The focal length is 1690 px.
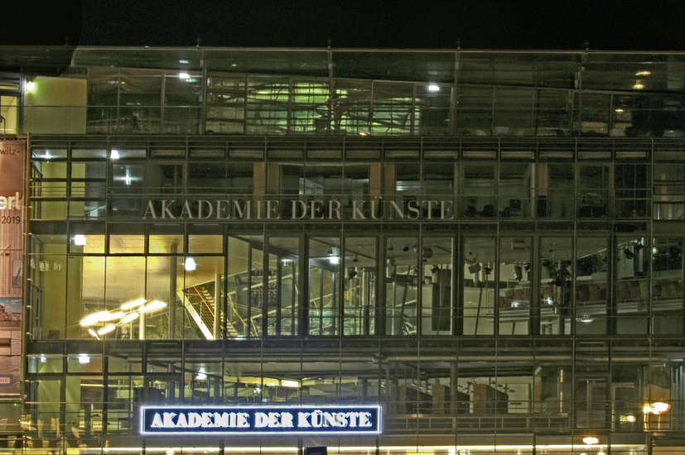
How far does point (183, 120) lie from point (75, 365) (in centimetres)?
991

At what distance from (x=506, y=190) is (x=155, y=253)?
514 inches

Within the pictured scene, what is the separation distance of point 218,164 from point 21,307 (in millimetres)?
8916

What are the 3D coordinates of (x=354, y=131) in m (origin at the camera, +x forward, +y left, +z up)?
(62.64, -0.45, 3.56)

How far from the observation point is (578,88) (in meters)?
63.9

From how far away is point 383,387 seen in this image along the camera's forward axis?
6106 centimetres

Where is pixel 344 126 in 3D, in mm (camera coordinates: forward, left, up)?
(62713, -85, 3750)

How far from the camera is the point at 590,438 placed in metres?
60.2

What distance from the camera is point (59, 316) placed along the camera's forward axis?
200ft

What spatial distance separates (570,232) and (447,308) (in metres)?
5.24

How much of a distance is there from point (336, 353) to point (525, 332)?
689cm

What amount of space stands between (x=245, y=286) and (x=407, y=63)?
10.3m

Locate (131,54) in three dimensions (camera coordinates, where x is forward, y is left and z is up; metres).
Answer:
(62.44, 7.83, 6.44)

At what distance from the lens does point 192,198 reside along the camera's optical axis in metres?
61.4

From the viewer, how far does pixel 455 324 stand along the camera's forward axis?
61.6 m

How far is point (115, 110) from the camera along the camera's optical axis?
205 feet

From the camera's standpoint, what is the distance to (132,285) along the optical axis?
61.1m

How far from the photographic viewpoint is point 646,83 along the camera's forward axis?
211 feet
